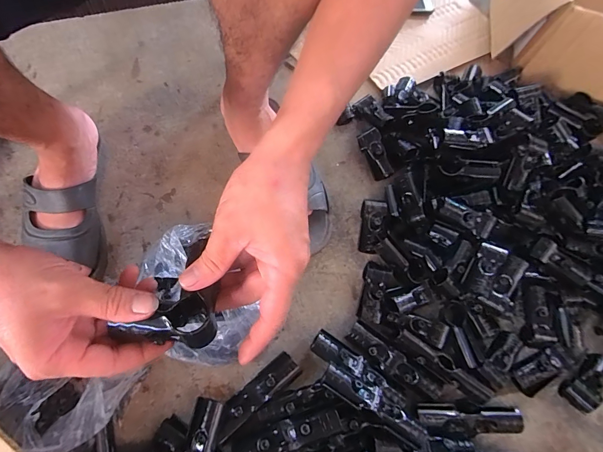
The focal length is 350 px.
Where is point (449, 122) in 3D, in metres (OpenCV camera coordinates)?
(0.232, -0.165, 0.587)

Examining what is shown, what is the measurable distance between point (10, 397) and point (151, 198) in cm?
30.7

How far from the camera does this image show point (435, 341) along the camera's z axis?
49.1 cm

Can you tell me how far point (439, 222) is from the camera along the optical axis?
1.716ft

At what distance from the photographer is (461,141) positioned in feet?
1.793

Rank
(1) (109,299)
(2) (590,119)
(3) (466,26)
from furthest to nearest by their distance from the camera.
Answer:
(3) (466,26) → (2) (590,119) → (1) (109,299)

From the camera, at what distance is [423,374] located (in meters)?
0.478

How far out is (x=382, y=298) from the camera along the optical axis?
19.59 inches

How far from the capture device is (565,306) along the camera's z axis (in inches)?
21.37

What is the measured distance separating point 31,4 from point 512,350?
2.344ft

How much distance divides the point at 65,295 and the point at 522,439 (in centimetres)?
57.4

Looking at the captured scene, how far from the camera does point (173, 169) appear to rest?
54.7cm

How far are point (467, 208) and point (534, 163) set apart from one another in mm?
119

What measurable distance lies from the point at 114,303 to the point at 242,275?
0.358 ft

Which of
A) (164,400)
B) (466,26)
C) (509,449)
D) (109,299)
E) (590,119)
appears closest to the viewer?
(109,299)

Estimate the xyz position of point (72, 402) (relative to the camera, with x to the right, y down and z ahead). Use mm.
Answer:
(-288, 222, 408)

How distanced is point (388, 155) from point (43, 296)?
503mm

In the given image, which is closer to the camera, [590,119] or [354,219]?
[354,219]

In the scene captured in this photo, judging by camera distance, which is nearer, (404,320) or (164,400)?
(164,400)

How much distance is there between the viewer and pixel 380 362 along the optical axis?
477 mm

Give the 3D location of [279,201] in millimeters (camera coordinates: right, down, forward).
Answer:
(-17, -18, 253)

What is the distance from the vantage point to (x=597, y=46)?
0.646 metres

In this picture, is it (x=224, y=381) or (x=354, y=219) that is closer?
(x=224, y=381)
